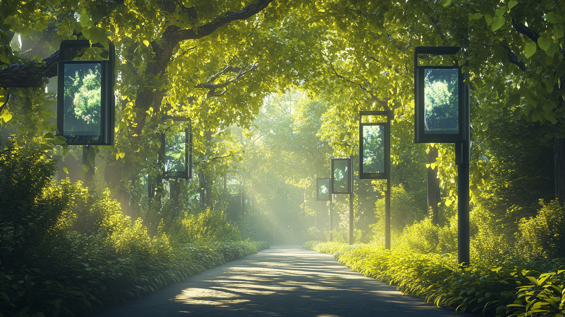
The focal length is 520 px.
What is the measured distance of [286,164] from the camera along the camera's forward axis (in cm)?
5544

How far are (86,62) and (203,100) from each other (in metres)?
11.0

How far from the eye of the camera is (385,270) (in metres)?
12.0

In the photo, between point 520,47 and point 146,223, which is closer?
point 520,47

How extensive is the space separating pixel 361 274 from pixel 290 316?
23.2ft

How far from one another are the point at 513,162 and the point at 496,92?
9.96 feet

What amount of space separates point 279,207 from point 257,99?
188 feet

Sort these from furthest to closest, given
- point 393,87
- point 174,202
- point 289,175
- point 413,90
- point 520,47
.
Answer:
point 289,175 → point 174,202 → point 393,87 → point 413,90 → point 520,47

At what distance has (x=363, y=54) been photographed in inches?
521

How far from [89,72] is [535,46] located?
6.60m

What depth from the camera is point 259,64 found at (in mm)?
17500

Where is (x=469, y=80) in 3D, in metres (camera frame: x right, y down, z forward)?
(3.21, -1.33, 8.84)

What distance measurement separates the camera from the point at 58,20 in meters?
15.4

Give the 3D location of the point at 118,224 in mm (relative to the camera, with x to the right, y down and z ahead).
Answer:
(-3278, 1312, 10273)

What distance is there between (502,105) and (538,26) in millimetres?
2444

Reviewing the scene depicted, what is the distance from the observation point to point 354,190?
123 feet

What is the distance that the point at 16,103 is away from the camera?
11297 millimetres

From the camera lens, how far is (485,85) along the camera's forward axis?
35.9 ft

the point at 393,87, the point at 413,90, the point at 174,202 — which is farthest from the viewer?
the point at 174,202

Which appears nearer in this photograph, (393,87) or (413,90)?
(413,90)

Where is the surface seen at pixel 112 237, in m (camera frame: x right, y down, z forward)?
(-3.11, 1.45, 9.44)

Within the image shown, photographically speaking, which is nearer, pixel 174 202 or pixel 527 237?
pixel 527 237

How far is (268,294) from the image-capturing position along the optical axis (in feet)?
29.6
